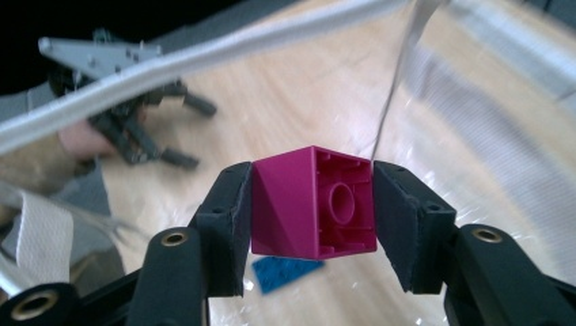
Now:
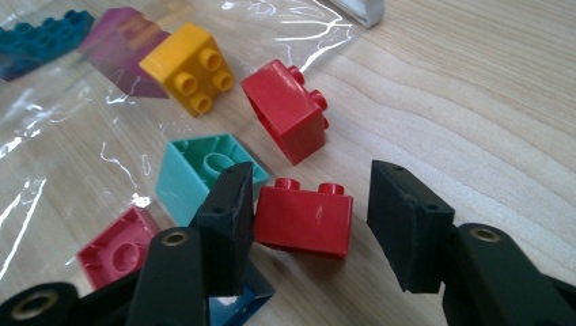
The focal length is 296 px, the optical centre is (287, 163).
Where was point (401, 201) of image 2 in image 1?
on the gripper
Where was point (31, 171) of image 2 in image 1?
out of view
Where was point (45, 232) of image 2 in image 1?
out of view
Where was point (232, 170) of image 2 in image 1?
on the gripper
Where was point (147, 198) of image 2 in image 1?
out of view
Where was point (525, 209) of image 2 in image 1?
out of view
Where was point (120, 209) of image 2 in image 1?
out of view
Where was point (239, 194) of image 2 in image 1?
on the gripper
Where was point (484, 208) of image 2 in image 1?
out of view
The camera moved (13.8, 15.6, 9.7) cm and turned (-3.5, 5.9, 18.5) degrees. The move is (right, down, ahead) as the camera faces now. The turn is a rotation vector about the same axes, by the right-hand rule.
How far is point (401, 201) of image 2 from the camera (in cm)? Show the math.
Match in image 1: it moves with the camera, so can't triangulate
Depth by eye ≈ 7.5 cm
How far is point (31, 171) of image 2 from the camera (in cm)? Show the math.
Match in image 1: out of view, so can't triangulate
Depth by eye ≈ 16.1 cm
